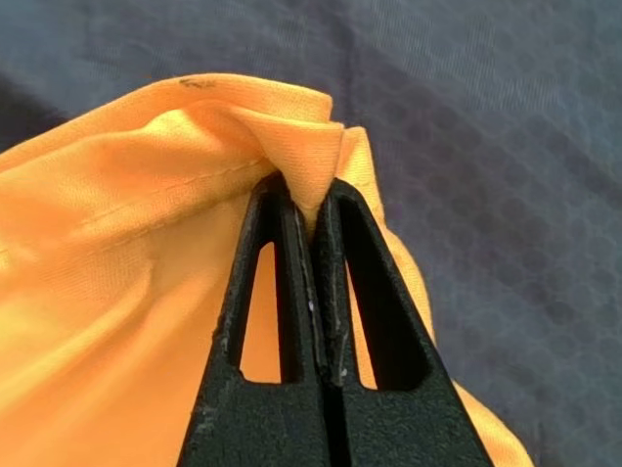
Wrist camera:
The distance from the camera to pixel (182, 30) is 0.16 m.
As far as I can tell, pixel (541, 37) is 0.18 m from the camera.
Seen from the camera, of pixel (133, 297) and pixel (508, 171) the further one is pixel (508, 171).
The distance of pixel (508, 171) from pixel (87, 101) is about 0.11 m.
